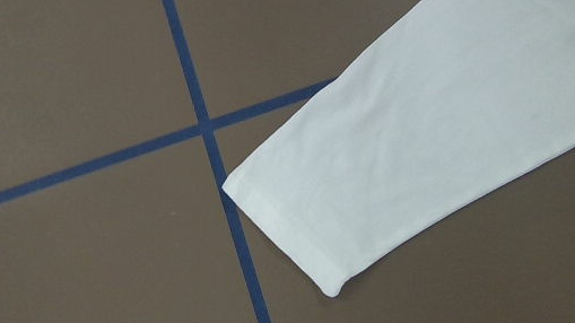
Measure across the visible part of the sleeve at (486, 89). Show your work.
True size ≈ 16.8 cm
Endpoints: (416, 4), (546, 161)
Apparent size = √((546 - 416)² + (161 - 4)²) = 204 px
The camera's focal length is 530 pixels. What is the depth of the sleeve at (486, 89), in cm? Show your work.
Depth = focal length · true size / apparent size = 530 · 16.8 / 204 = 43.6 cm
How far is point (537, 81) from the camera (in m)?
0.434
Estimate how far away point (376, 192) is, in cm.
42.7
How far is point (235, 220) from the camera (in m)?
0.431
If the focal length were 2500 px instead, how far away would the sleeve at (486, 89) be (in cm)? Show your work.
Depth = focal length · true size / apparent size = 2500 · 16.8 / 204 = 205.9 cm
